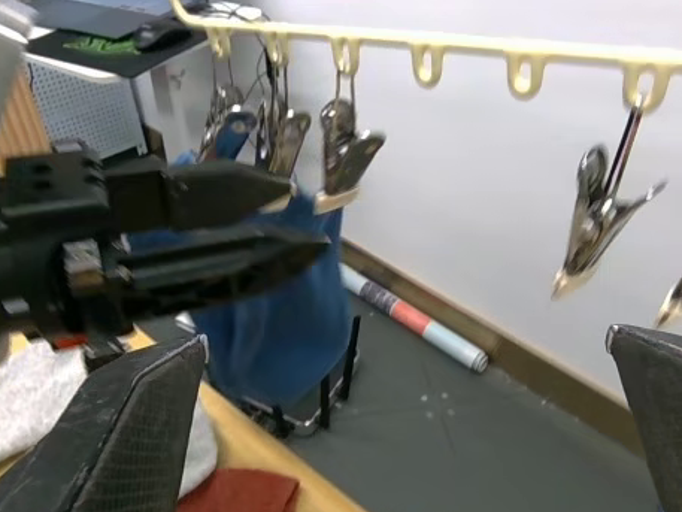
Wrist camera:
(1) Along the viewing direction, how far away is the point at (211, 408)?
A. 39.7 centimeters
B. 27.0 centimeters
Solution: A
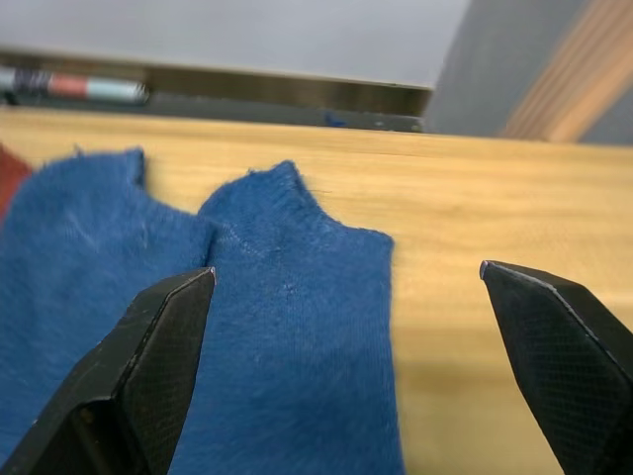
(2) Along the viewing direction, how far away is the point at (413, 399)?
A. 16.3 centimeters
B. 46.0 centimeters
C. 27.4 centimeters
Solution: A
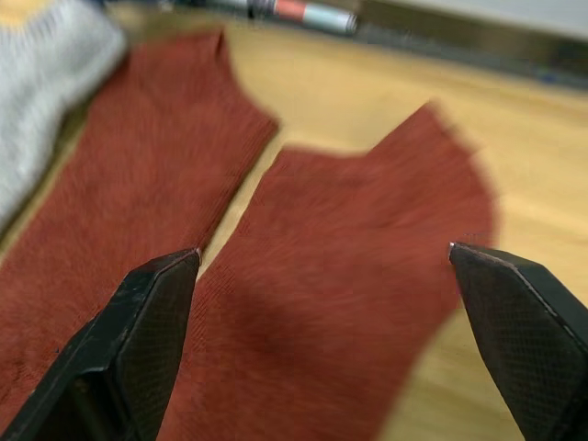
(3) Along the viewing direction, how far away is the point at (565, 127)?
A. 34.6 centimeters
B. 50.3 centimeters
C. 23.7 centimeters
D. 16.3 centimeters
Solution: D
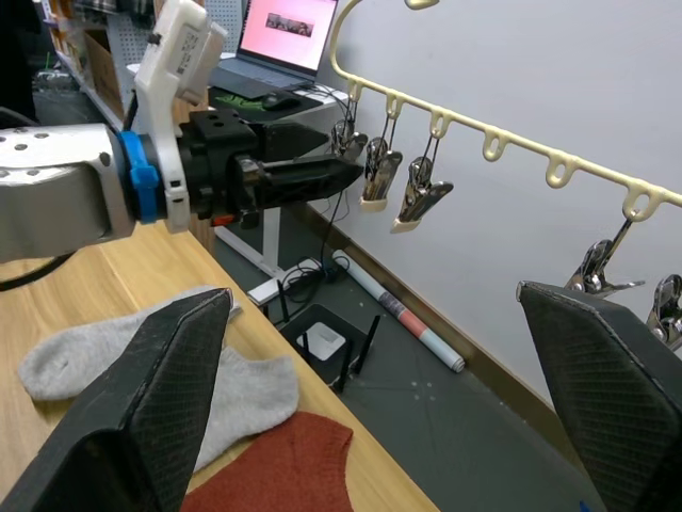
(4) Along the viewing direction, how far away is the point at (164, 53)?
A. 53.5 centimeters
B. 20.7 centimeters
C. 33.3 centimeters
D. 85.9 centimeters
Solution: B
